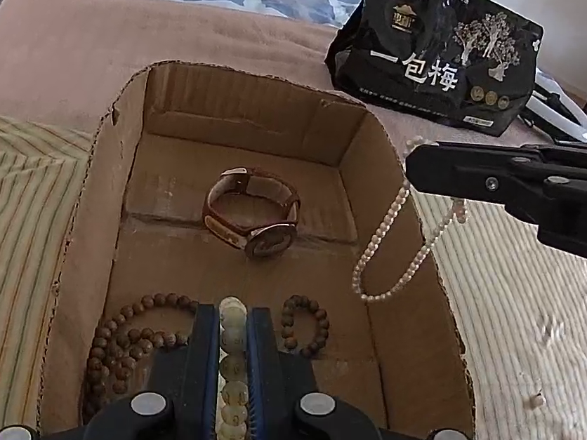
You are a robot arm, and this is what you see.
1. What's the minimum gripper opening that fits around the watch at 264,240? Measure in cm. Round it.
6
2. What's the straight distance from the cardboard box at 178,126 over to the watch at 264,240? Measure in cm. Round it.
11
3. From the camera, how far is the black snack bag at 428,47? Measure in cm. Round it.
39
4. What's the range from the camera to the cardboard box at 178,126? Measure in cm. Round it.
31
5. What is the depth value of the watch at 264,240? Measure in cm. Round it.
24
